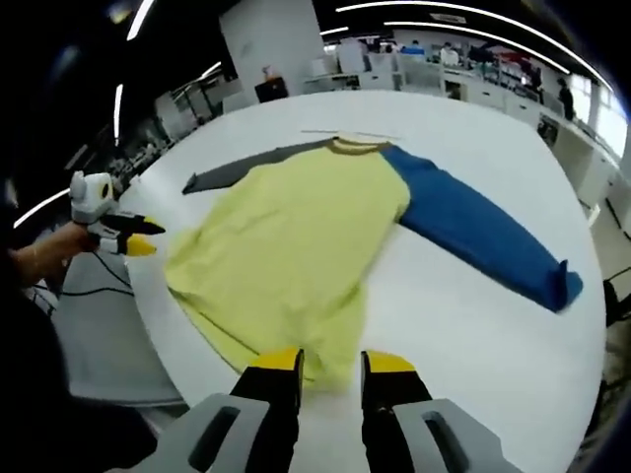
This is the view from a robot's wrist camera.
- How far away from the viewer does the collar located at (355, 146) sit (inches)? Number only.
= 14.9
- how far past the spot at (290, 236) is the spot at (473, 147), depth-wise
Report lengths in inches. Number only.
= 2.3
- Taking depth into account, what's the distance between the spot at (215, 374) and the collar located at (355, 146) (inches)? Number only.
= 17.3
